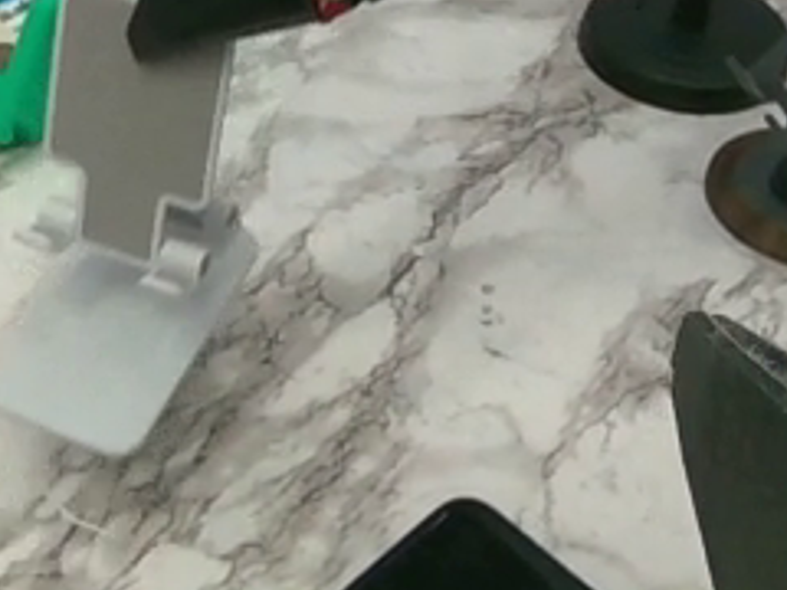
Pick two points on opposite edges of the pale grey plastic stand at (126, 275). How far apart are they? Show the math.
Real size ≈ 13.8 cm
Endpoints: (91, 448), (172, 59)
Apparent size = √((172 − 91)² + (448 − 59)²) = 397 px
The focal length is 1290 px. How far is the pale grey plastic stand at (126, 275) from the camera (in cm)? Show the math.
Depth = focal length × real size ÷ apparent size = 1290 × 13.8 ÷ 397 = 44.8 cm
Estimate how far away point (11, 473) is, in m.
0.488
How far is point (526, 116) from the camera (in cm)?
65.3
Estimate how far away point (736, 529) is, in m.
0.126
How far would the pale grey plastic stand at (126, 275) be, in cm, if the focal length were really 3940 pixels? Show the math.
Depth = focal length × real size ÷ apparent size = 3940 × 13.8 ÷ 397 = 137.0 cm
